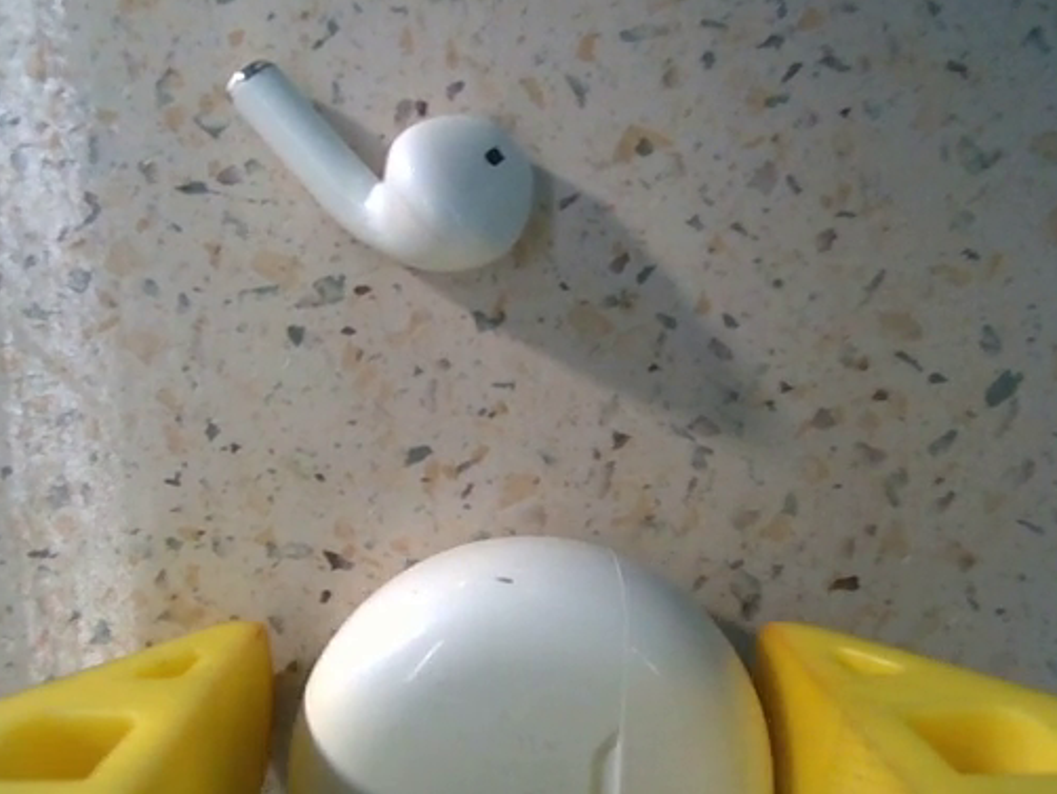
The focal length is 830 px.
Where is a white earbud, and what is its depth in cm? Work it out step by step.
Pixel: (392, 180)
Edge pixels: (268, 145), (530, 214)
Size in the image = √((530 − 268)² + (214 − 145)²) = 271 px
True size ≈ 2.8 cm
Distance = focal length × true size ÷ size in the image = 830 × 2.8 ÷ 271 = 8.6 cm
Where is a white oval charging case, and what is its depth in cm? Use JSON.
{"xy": [531, 700], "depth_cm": 7.4}
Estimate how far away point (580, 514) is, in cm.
9.5
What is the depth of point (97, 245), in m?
0.09
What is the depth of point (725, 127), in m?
0.09
